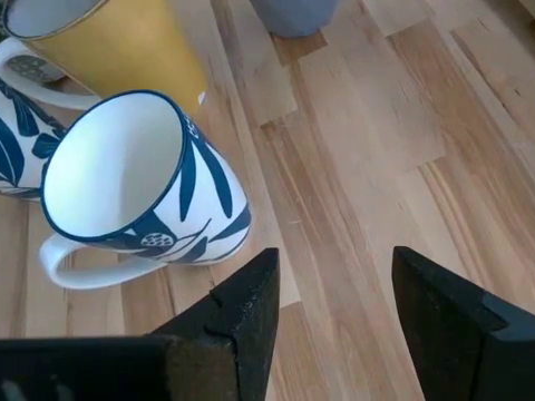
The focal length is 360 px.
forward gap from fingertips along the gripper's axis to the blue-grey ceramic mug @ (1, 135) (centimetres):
15
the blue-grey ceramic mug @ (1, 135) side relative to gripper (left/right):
left
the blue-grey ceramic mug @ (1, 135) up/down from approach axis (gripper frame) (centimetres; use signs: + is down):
-1
